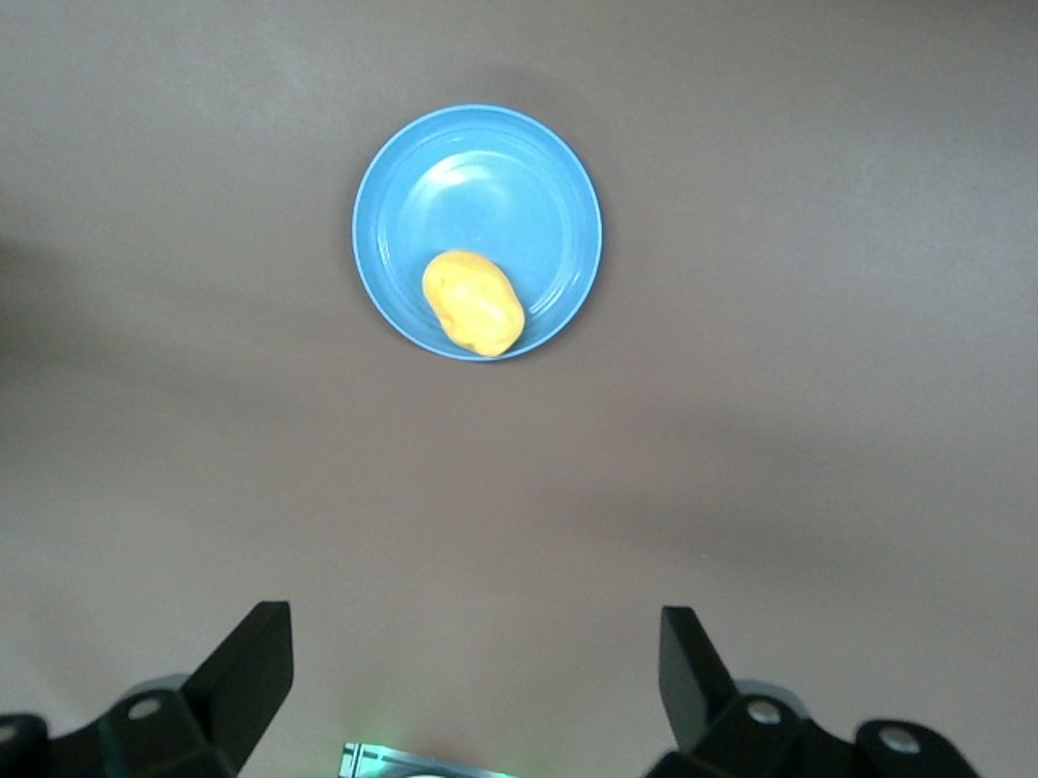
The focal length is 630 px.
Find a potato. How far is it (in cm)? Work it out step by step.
Pixel: (474, 303)
Endpoints: (447, 252), (502, 353)
Span in pixels = sqrt((502 - 447)^2 + (353 - 252)^2) = 115 px
Physical span: about 9.0 cm
Depth = focal length * physical span / span in pixels = 630 * 9.0 / 115 = 49.3 cm
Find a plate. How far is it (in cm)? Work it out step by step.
Pixel: (487, 169)
Endpoints: (351, 232), (602, 232)
Span in pixels = 602 - 351 = 251 px
Physical span: about 20.2 cm
Depth = focal length * physical span / span in pixels = 630 * 20.2 / 251 = 50.7 cm
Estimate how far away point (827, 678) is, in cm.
61.7
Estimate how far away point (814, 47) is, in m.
0.481
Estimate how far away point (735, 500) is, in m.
0.573
